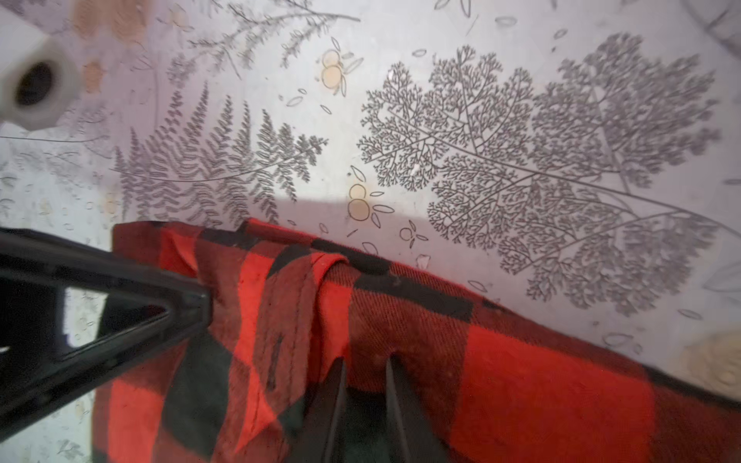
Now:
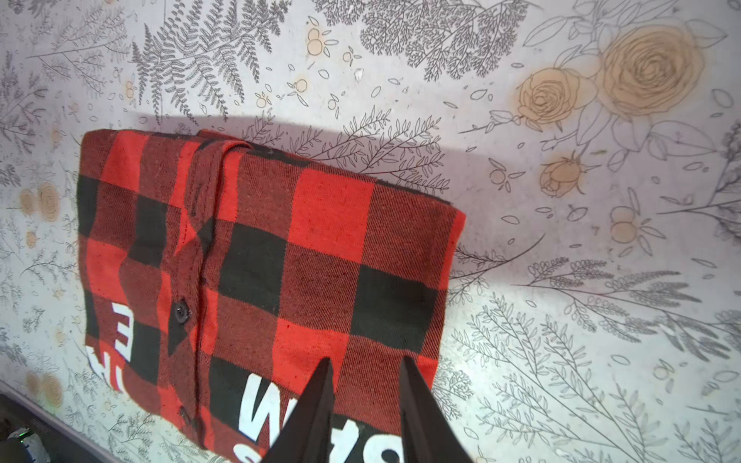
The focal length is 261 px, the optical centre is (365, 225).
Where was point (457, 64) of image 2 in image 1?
[583, 287]
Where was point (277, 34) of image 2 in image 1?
[305, 179]
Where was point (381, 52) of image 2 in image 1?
[459, 240]
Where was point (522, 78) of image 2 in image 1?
[698, 336]
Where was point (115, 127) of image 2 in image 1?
[93, 243]
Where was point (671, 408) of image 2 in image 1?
out of view
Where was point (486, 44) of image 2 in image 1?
[636, 270]
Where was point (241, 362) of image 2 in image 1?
out of view
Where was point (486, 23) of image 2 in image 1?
[638, 239]
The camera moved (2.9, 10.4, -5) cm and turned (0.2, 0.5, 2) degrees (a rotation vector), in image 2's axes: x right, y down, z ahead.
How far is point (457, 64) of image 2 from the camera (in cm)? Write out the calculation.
In image 1: (583, 287)
Lens distortion: small, but non-square pixels can throw off triangulation
Depth by eye ≈ 14.7 cm
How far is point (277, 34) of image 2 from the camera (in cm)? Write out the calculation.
In image 1: (305, 179)
Lens distortion: small, but non-square pixels can throw off triangulation
Depth by eye ≈ 18.0 cm
